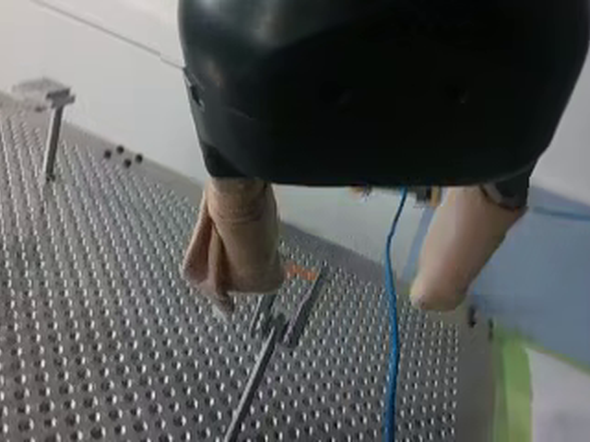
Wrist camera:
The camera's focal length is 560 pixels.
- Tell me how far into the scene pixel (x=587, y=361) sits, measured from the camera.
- The distance between the lens and pixel (x=587, y=361) is 27 in.
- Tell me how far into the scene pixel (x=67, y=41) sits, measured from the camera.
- The distance between the lens and pixel (x=67, y=41) is 49 in.
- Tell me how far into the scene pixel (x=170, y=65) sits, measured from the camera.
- The distance between the lens and pixel (x=170, y=65) is 49 in.
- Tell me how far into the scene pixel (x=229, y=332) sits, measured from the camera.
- The distance between the lens and pixel (x=229, y=332) is 21 in.
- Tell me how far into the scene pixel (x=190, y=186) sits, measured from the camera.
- The distance between the lens and pixel (x=190, y=186) is 30 in.
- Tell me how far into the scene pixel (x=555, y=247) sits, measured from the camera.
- The distance between the lens and pixel (x=555, y=247) is 39 in.
